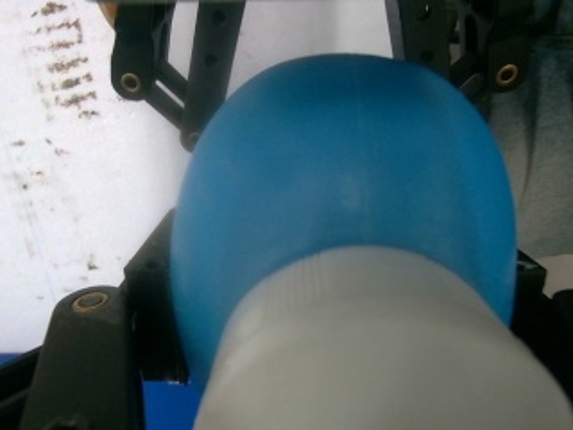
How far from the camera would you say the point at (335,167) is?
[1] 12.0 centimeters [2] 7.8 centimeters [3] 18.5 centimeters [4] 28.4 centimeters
2
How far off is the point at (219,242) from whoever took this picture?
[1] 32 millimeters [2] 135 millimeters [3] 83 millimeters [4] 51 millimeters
3
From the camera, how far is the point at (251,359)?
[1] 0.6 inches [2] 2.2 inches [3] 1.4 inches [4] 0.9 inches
2
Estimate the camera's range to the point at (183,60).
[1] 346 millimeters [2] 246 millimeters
2
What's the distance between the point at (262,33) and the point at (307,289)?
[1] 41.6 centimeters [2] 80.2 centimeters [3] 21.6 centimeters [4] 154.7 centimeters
3
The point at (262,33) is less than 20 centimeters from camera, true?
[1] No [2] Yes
1
